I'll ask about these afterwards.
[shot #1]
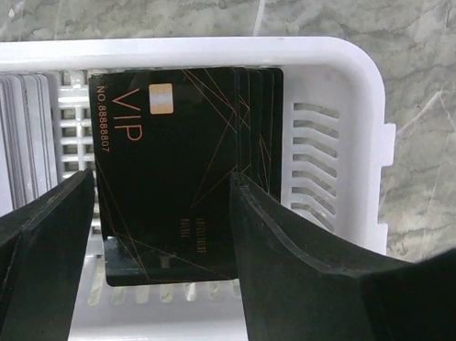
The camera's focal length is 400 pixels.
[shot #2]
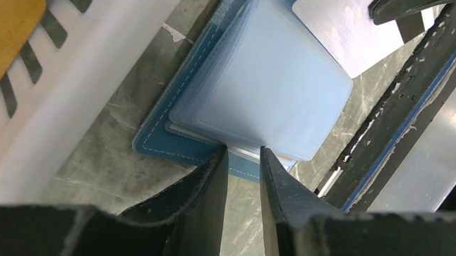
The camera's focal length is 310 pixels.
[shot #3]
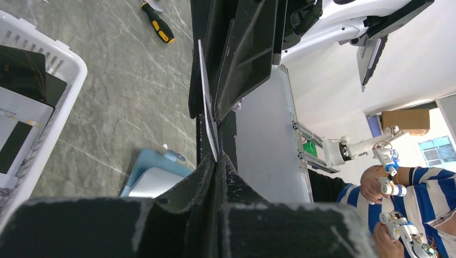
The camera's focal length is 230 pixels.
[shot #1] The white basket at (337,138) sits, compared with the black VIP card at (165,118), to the right in the photo.
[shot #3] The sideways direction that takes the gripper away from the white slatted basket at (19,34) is right.
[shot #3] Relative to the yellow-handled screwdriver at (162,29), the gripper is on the right.
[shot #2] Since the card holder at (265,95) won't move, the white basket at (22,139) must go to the right in the image to meet it.
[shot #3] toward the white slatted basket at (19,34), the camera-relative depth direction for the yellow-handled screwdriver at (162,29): closer
